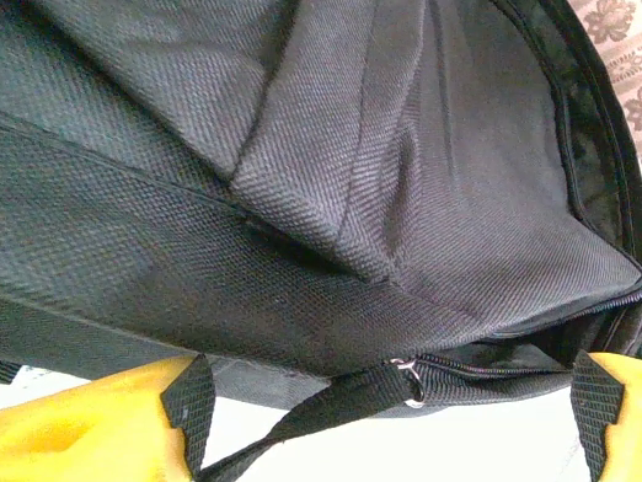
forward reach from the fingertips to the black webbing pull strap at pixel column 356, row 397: 6 millimetres
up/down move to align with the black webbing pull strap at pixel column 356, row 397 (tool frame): 13 millimetres down
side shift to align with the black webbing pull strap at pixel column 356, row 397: 8 millimetres left
